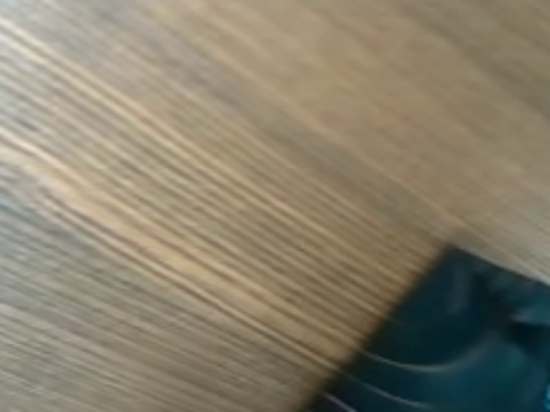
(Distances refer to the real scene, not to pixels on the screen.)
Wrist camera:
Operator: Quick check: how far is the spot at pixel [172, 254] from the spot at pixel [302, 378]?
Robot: 5.3 centimetres
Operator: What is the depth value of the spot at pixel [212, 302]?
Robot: 23.2 centimetres
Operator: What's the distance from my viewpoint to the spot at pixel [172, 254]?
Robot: 22.9 centimetres
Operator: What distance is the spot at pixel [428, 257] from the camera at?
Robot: 24.4 centimetres
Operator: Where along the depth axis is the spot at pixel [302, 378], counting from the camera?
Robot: 24.1 centimetres
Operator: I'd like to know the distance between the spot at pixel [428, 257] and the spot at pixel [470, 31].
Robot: 6.7 centimetres
